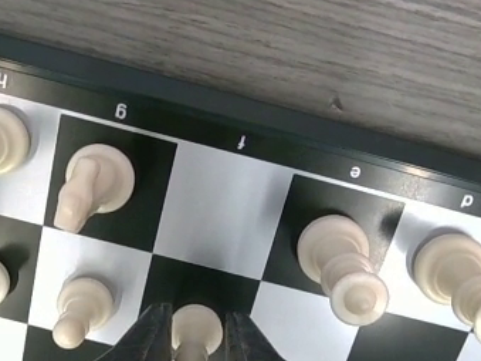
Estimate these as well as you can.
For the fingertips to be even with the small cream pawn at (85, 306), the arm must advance 0.5 centimetres.
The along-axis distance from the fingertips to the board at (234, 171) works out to 3.0 centimetres.
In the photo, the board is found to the right of the gripper.
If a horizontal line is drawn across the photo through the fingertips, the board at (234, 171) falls above it.
